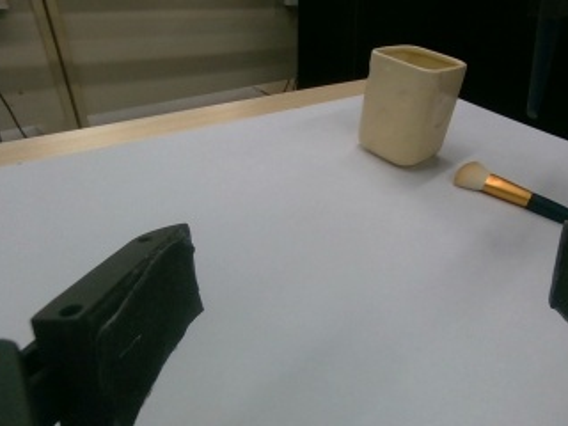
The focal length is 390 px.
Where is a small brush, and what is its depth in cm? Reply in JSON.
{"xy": [474, 178], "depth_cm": 39.8}
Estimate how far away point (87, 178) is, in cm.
33.2
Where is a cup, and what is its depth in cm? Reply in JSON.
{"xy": [414, 78], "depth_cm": 36.4}
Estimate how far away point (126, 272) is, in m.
0.068
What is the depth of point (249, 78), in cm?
175.1
